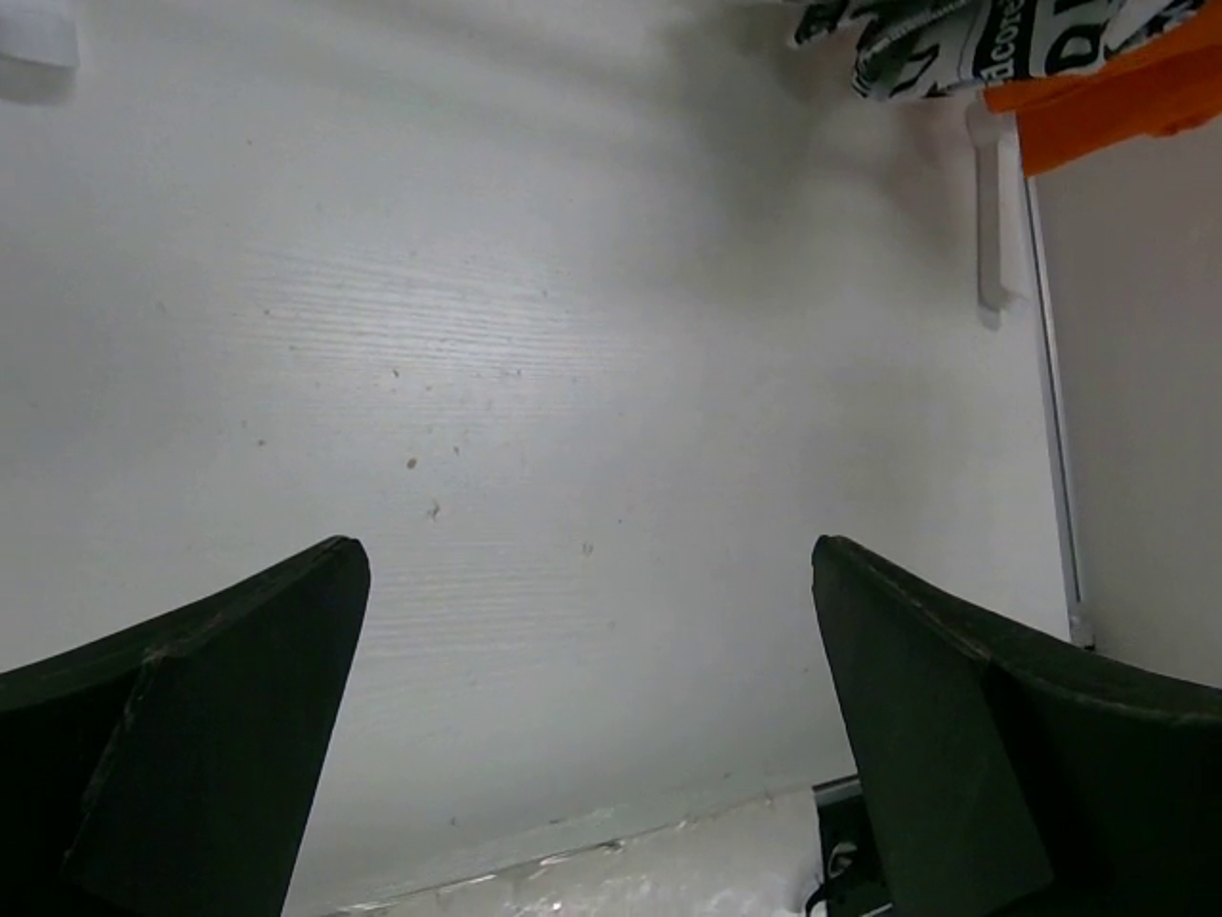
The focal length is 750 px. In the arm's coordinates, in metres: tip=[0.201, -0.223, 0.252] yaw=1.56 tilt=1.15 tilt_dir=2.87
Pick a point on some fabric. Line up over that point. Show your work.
Fabric: at (923, 48)
Spot straight below the gripper: (350, 585)
Offset right in the image ≈ 0.286 m
Offset up in the image ≈ 0.318 m
Image right, in the arm's axes = (cos(yaw), sin(yaw)) = (cos(1.56), sin(1.56)) = (0.011, 1.000)
Image up, in the arm's axes = (-sin(yaw), cos(yaw)) = (-1.000, 0.011)
Move = offset right × image right + offset up × image up = 0.286 × (0.011, 1.000) + 0.318 × (-1.000, 0.011) = (-0.315, 0.289) m
New position = tip + move = (0.201, -0.223) + (-0.315, 0.289) = (-0.114, 0.066) m
Length of the move = √((-0.315)² + 0.289²) = 0.427 m
Lined up to begin with (within 0.02 m)? 0.427 ≥ 0.02, so no
